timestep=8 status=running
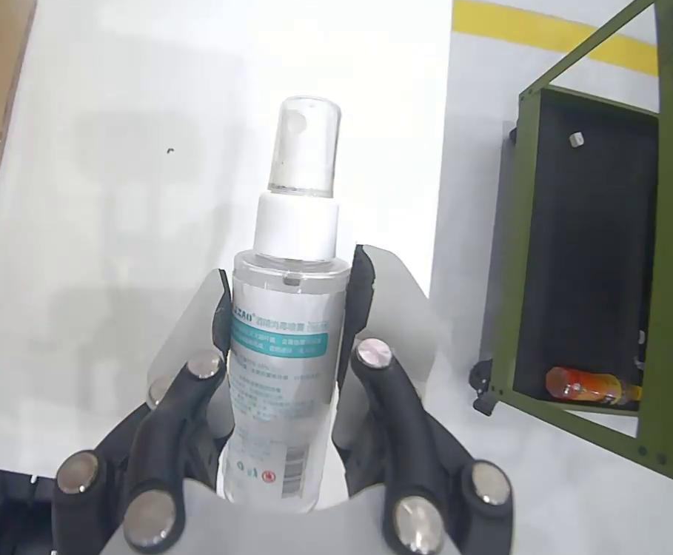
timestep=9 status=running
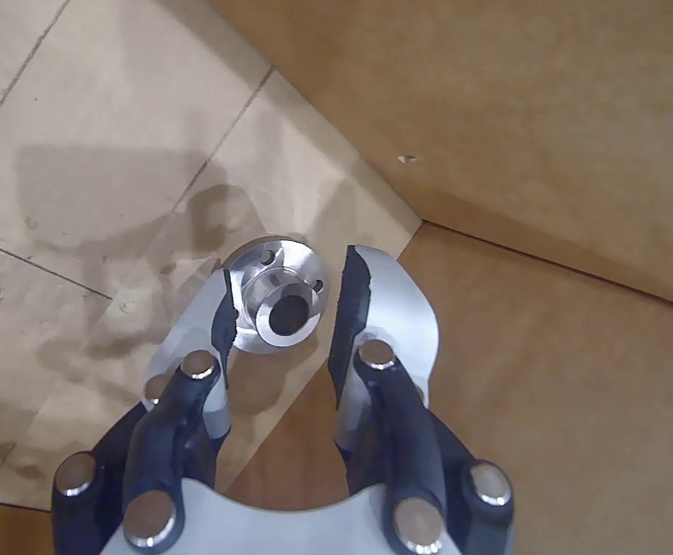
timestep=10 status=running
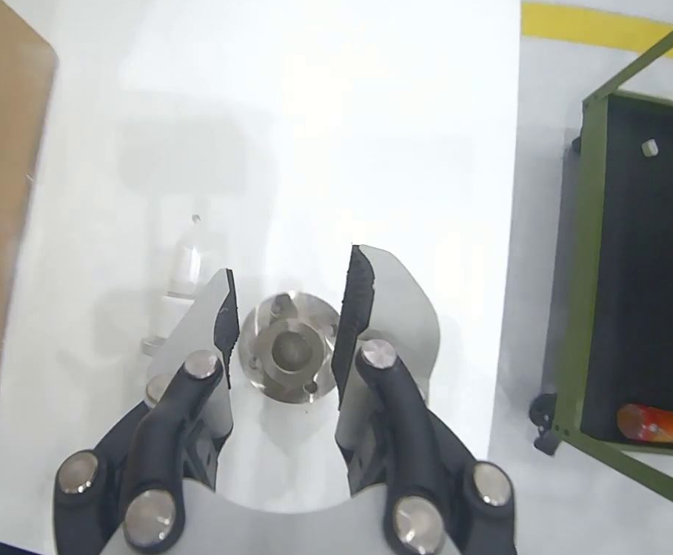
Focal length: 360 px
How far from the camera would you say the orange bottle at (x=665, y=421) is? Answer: About 65.9 cm from the camera.
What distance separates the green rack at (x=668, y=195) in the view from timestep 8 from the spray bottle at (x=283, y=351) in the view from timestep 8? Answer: It comes to 60.5 cm.
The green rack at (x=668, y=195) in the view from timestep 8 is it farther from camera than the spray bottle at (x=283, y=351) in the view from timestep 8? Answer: yep
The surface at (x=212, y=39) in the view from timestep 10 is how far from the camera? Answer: Close to 19.4 cm.
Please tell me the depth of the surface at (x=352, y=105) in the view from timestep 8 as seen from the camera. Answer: 22.3 cm, roughly.
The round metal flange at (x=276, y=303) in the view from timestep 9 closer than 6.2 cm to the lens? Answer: nope
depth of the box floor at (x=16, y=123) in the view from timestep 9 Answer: The camera is 9.9 cm from the box floor at (x=16, y=123) in the view from timestep 9.
